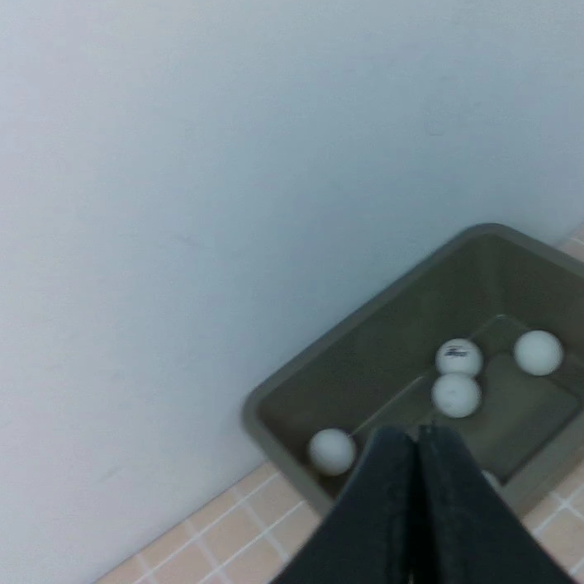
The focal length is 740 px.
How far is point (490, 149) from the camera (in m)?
0.666
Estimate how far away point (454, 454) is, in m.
0.103
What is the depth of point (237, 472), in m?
0.669
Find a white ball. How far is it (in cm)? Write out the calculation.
Pixel: (538, 347)
Edge pixels: (514, 353), (562, 353)
Size in the image = 562 − 514 = 48 px
True size ≈ 4.2 cm
Distance from the camera = focal length × true size / size in the image = 740 × 4.2 / 48 = 64.8 cm
